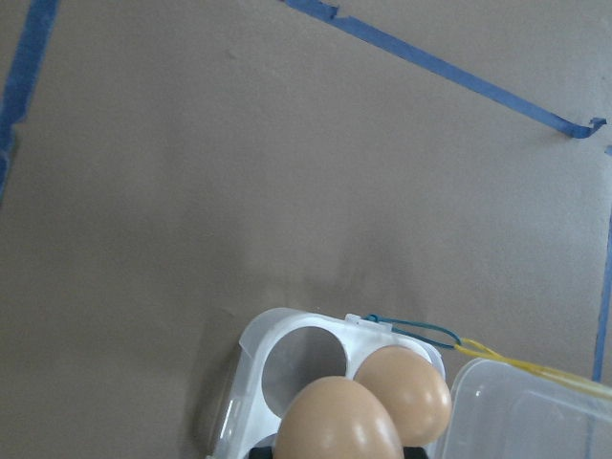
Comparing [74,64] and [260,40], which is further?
[260,40]

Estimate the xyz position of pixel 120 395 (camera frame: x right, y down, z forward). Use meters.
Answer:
(-0.081, 0.072, 0.195)

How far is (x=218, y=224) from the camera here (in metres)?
0.213

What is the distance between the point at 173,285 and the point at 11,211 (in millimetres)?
71

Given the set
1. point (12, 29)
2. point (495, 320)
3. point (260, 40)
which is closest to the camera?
point (12, 29)

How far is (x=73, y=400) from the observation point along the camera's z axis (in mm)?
187

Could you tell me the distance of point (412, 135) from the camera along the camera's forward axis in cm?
26.4

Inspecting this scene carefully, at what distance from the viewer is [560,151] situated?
320mm

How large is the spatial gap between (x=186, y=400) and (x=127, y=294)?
0.186ft

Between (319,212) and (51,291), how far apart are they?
0.129 metres

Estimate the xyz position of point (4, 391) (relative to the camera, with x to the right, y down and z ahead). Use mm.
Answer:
(-121, 64, 177)

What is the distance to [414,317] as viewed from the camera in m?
0.262

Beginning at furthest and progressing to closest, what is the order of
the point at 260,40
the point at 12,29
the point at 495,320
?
the point at 495,320
the point at 260,40
the point at 12,29

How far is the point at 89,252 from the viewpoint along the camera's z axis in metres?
0.190

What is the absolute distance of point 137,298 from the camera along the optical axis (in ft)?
0.649

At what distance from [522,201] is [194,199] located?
0.724 feet

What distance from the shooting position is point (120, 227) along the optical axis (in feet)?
0.640

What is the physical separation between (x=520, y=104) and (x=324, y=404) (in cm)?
25.2

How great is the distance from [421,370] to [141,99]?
176 millimetres

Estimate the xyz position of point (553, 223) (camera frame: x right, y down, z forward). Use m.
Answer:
(0.175, -0.006, 0.316)

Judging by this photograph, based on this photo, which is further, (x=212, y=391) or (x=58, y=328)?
(x=212, y=391)

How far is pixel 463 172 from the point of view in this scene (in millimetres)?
280

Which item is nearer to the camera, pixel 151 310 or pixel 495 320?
pixel 151 310
